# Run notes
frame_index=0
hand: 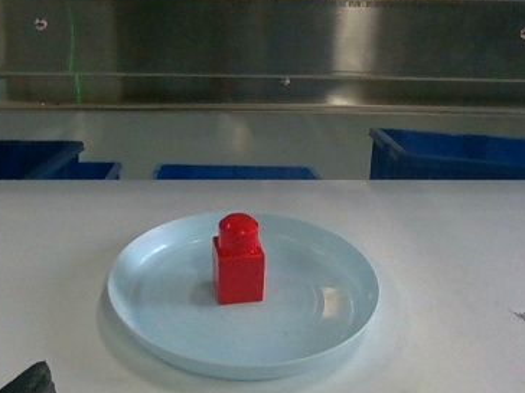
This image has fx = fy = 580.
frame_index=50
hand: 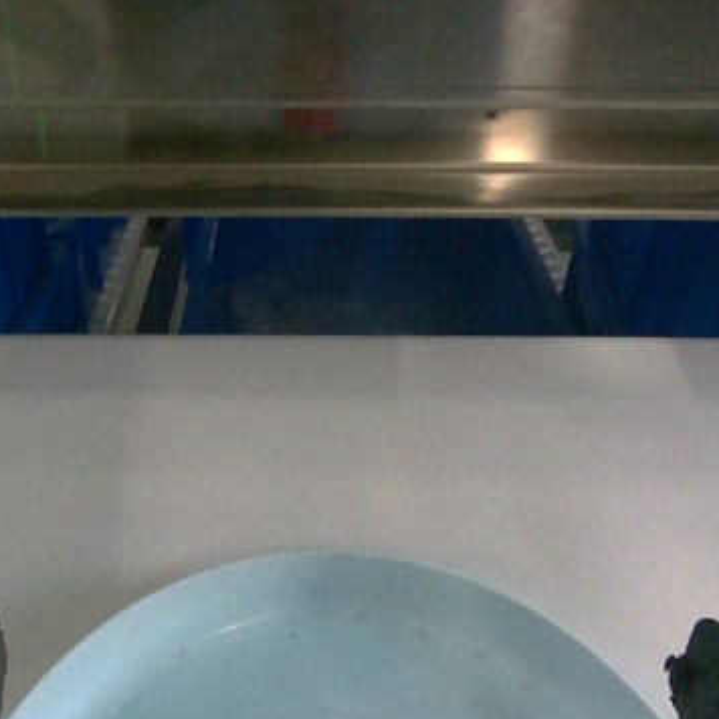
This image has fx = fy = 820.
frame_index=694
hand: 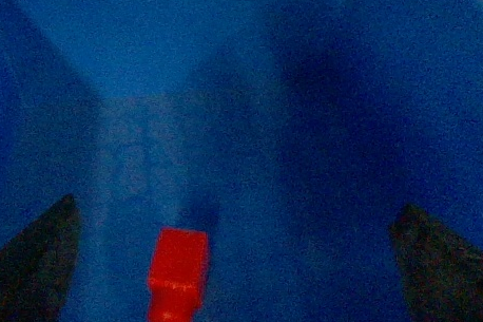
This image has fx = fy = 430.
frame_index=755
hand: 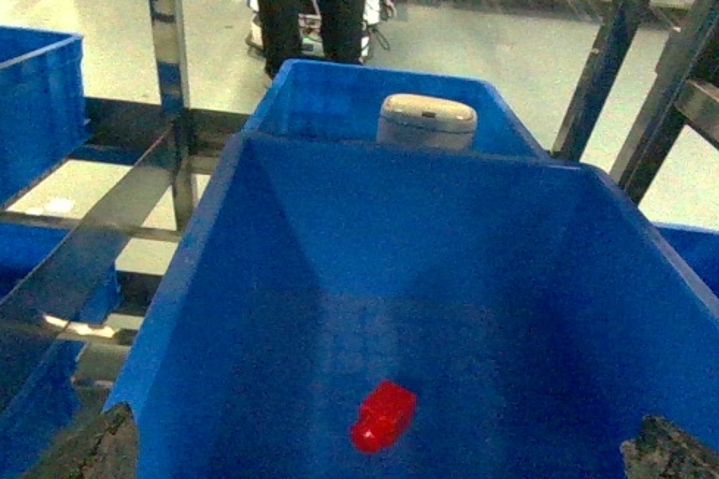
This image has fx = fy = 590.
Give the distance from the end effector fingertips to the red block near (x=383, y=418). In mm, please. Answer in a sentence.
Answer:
Measured from the fingertips, the red block near (x=383, y=418) is 371 millimetres away.
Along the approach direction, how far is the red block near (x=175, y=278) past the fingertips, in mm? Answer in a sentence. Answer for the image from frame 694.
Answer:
Looking down the gripper's axis, the fingertips are behind the red block near (x=175, y=278) by 79 millimetres.
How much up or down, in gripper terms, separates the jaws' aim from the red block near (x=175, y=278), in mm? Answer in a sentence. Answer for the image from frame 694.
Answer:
The vertical component of the red block near (x=175, y=278)'s offset from the gripper axis, in the wrist image, is 120 millimetres down.
